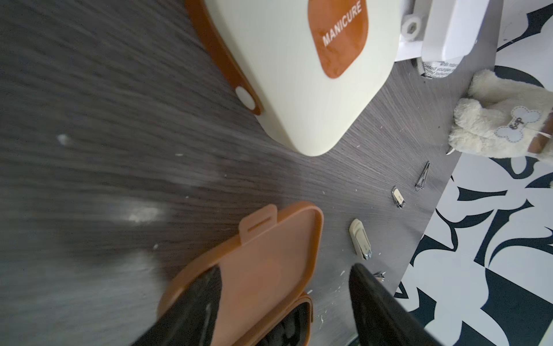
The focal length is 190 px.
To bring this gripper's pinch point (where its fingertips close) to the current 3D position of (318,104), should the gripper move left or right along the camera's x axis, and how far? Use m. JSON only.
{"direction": "right", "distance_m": 0.019}

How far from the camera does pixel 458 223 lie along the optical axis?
62.5 cm

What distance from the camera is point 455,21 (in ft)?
0.360

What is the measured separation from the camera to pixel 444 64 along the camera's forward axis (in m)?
0.186

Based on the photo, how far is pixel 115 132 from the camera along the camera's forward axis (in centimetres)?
7.4

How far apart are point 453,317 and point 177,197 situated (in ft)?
2.829

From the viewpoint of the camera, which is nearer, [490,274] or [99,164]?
[99,164]

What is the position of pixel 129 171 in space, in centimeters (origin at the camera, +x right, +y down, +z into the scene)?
(-6.4, 0.2, 8.1)

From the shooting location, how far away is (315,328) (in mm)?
279

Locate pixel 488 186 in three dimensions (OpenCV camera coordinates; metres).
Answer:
(0.642, 0.057, 0.597)

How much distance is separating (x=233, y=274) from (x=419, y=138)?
1.067 feet

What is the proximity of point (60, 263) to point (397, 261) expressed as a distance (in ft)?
1.973

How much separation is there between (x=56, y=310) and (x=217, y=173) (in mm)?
83

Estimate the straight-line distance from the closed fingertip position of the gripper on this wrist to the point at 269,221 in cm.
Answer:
2.5

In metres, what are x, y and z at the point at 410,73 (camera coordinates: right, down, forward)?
(0.144, -0.097, 0.215)

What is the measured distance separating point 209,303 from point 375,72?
0.148m

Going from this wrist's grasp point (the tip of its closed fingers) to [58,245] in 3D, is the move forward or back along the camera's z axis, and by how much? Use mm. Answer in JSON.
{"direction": "back", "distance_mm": 21}

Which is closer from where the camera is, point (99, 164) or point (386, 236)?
point (99, 164)

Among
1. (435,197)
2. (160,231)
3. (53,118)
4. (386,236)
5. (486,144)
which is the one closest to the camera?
(53,118)

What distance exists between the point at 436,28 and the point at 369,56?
42 millimetres

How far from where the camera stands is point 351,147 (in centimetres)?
18.5

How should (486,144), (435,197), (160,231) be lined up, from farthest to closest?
(435,197) → (486,144) → (160,231)

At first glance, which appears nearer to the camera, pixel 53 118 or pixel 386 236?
pixel 53 118

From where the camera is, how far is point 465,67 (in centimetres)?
33.9

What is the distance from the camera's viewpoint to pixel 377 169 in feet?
0.781

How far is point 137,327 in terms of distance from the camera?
4.15 inches

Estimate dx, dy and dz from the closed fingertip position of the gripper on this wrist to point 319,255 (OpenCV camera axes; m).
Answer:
(0.043, 0.041, 0.119)
